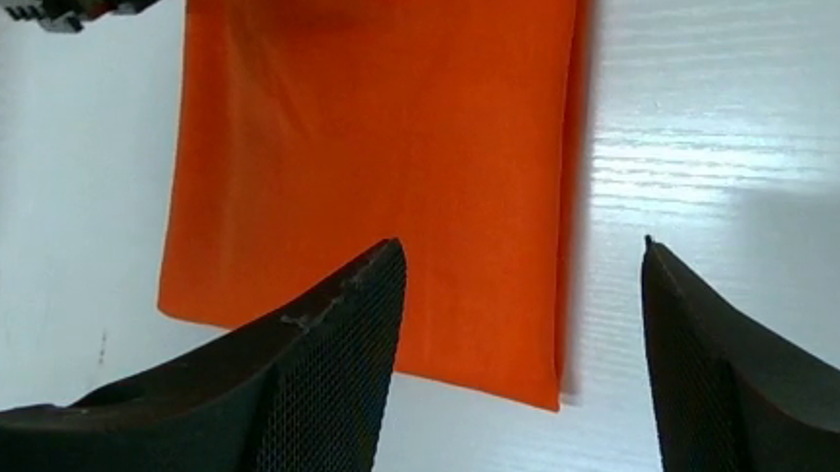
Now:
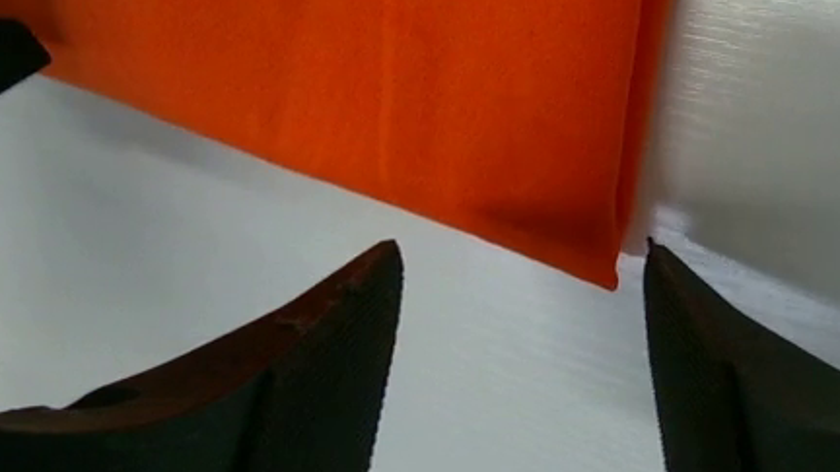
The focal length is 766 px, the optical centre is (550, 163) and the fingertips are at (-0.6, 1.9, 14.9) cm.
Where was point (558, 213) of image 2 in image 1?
[518, 364]
